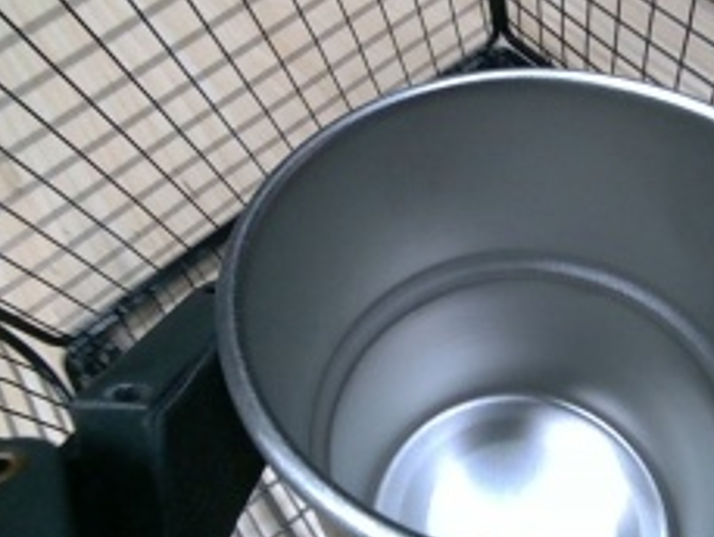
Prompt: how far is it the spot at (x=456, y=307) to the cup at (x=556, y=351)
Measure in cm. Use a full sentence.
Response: The vector from the spot at (x=456, y=307) to the cup at (x=556, y=351) has a length of 2.1 cm.

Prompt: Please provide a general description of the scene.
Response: The photo looks down into a round, metallic container with a shiny base. Black wire mesh surrounds it, with a pale, wood-like surface visible beyond the mesh. A dark, angular part, which may be a handle or part of a gripper, appears at the lower left.

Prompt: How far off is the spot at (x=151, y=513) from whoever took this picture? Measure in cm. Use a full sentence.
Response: The z-distance from the camera to the spot at (x=151, y=513) is 6.6 cm.

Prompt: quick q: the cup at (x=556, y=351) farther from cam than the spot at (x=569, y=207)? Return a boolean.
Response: true

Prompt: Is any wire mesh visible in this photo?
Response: Yes, it is.

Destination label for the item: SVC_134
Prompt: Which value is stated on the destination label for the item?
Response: SVC_134

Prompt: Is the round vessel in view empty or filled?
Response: The round vessel appears to be empty.

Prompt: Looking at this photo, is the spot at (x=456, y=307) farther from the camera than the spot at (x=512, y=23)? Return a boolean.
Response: false

